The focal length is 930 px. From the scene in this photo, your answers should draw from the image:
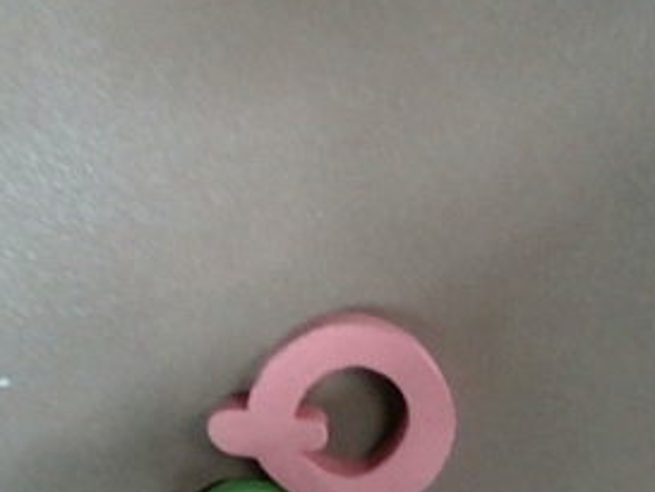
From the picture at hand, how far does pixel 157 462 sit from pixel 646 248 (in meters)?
0.088

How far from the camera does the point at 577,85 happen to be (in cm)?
14.5

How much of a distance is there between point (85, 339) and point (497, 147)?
7.4 cm

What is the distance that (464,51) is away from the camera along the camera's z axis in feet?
0.473

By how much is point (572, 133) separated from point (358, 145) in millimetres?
34

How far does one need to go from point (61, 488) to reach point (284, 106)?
75 mm

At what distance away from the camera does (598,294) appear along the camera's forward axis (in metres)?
0.151

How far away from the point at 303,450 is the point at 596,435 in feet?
0.162

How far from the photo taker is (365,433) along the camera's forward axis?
0.155 m

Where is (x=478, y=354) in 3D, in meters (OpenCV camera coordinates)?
(0.025, 0.018, 0.153)

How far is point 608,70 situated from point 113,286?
86 mm

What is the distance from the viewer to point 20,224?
0.150m

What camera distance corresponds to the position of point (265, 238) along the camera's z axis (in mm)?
150

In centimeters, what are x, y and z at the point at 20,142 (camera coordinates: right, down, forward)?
(-4.9, -1.6, 14.8)

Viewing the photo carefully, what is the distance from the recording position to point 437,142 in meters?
0.147

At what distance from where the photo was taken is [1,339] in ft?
0.506

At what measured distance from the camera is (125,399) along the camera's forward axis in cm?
15.6

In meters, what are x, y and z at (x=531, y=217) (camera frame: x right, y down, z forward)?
(0.033, -0.005, 0.149)
